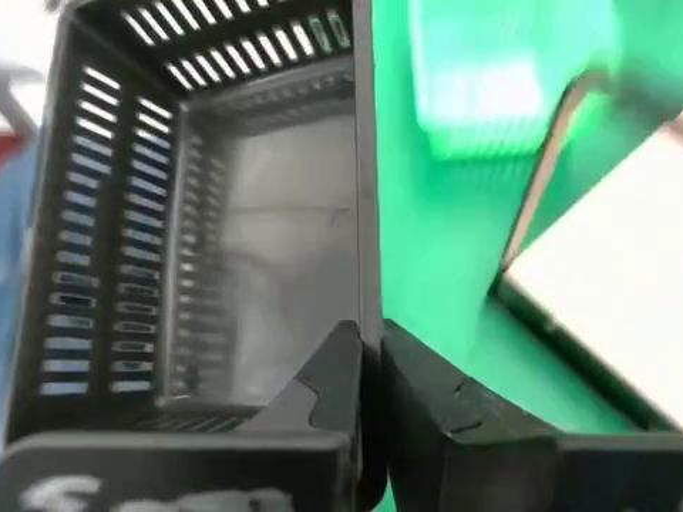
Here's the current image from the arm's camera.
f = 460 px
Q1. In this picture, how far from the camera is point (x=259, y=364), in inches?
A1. 6.5 inches

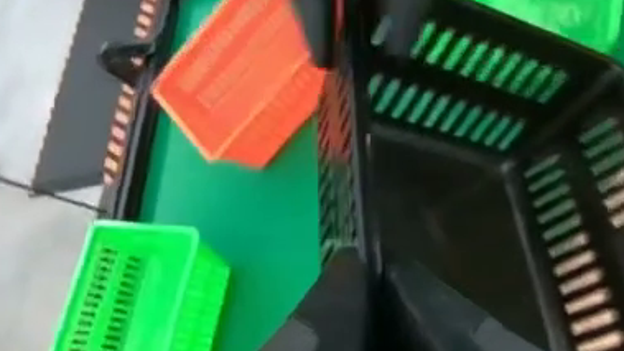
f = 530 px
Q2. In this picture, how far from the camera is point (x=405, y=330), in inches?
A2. 3.1 inches

